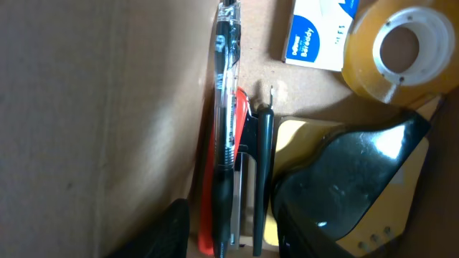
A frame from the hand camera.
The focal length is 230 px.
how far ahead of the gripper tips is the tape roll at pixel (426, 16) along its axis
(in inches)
~2.1 in
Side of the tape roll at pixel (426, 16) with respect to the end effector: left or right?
Right
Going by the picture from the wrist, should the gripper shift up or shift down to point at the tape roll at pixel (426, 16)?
Up
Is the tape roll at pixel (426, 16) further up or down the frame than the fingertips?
Up
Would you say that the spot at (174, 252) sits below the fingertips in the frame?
Yes
